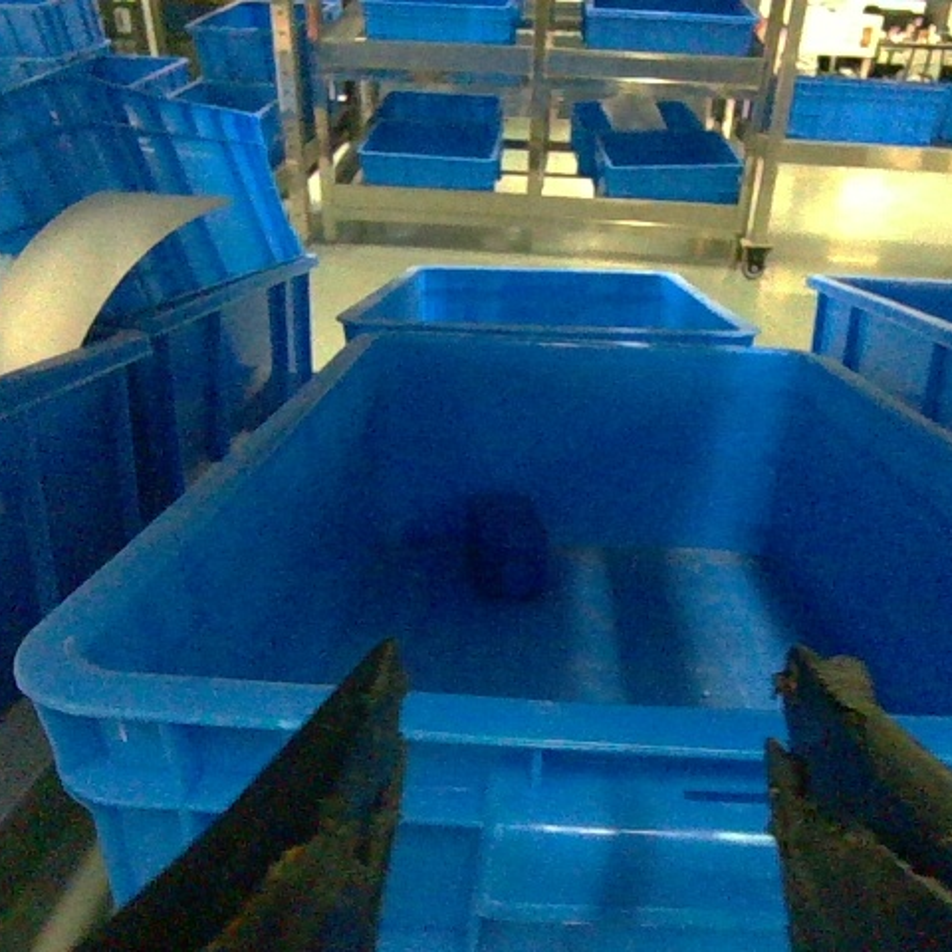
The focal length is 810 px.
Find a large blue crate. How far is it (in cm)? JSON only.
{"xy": [524, 302], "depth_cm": 98.1}
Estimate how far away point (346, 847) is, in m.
0.073
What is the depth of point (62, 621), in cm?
18.9
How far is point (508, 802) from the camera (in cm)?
17.8
